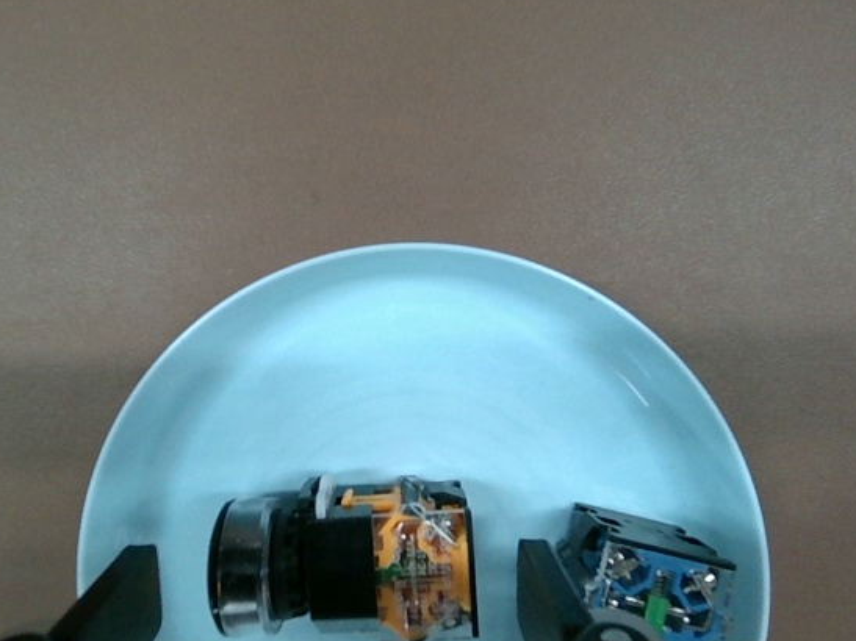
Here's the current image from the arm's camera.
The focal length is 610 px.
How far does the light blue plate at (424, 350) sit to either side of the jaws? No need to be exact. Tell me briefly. I'd say 23 mm to the right.
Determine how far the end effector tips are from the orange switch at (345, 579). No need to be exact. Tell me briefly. roughly 13 mm
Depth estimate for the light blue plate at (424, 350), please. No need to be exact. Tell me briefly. Roughly 172 mm from the viewpoint.
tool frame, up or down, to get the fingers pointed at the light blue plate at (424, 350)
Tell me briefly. It's up in the gripper's frame.
